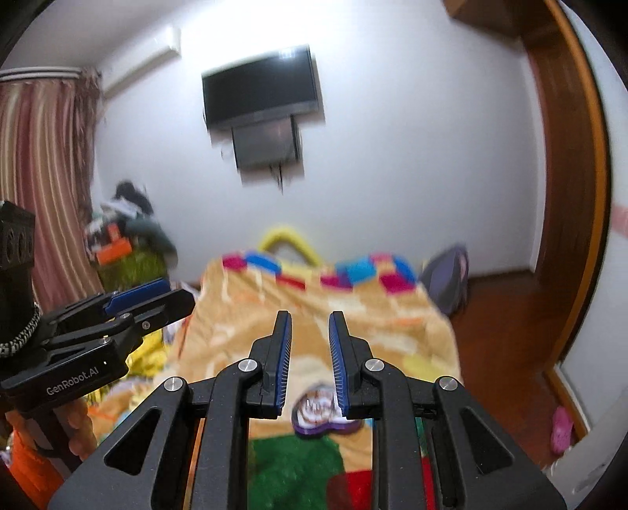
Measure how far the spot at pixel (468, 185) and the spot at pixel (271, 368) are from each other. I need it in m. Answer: 1.72 m.
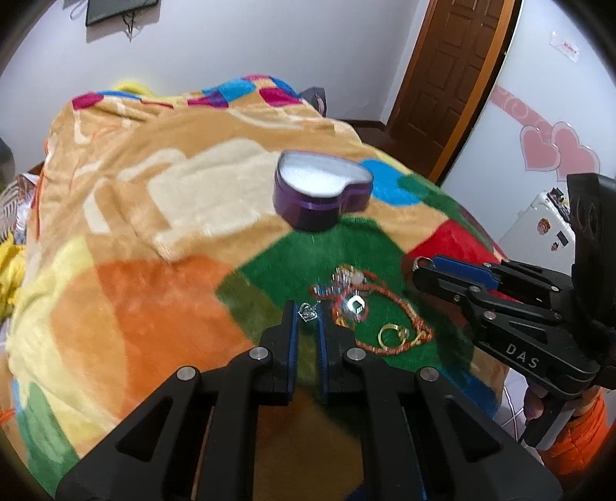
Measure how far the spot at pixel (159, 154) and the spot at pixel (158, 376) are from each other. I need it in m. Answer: 0.26 m.
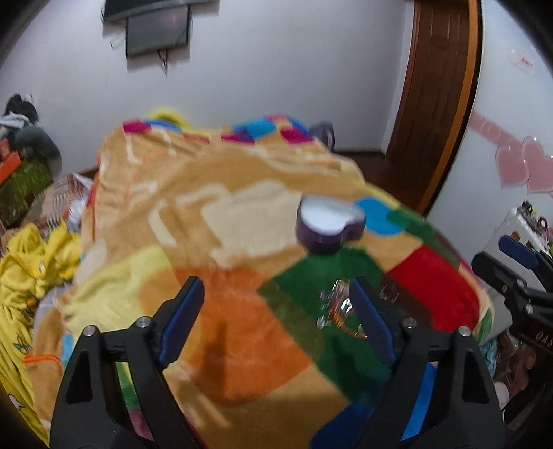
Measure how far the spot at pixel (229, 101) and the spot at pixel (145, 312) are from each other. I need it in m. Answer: 1.42 m.
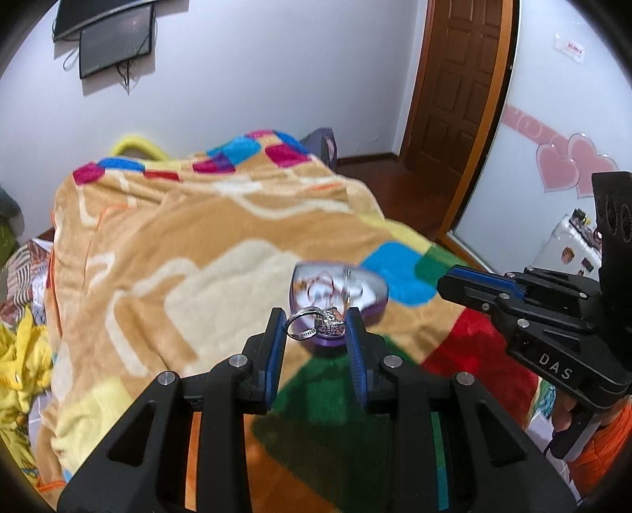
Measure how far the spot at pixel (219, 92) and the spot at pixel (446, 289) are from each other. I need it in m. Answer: 1.38 m.
